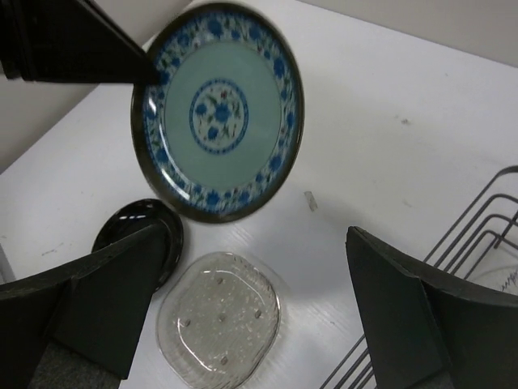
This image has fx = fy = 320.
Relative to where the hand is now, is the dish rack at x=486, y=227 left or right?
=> Right.
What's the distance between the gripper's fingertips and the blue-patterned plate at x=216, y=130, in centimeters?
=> 11.0cm.
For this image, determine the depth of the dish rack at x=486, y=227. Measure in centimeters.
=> 33.8cm.
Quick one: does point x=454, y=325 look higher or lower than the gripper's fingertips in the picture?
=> Lower.
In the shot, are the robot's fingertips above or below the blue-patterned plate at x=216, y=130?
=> Below.
